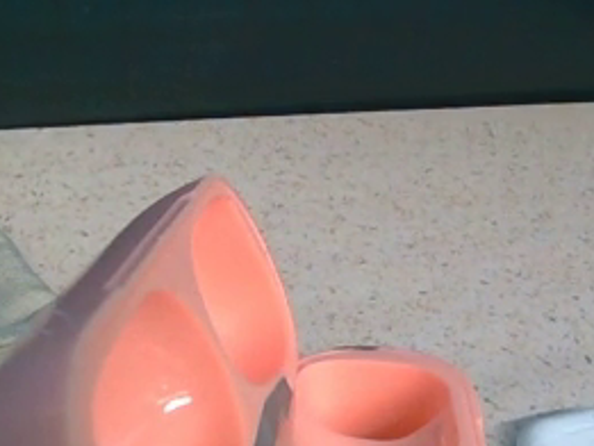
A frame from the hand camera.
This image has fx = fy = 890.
Query: Which object lies further away from the lens, the point at column 114, row 331 or the point at column 278, row 12?
1: the point at column 114, row 331
2: the point at column 278, row 12
Result: 2
Query: How far does the point at column 21, row 69 lie from the point of view of this shot?
1: 52.6 centimetres
2: 105.7 centimetres
3: 26.2 centimetres
Result: 1
Query: How far is the point at column 444, row 385 to the point at column 124, row 255?
1: 3.8 centimetres
2: 7.6 centimetres
Result: 1
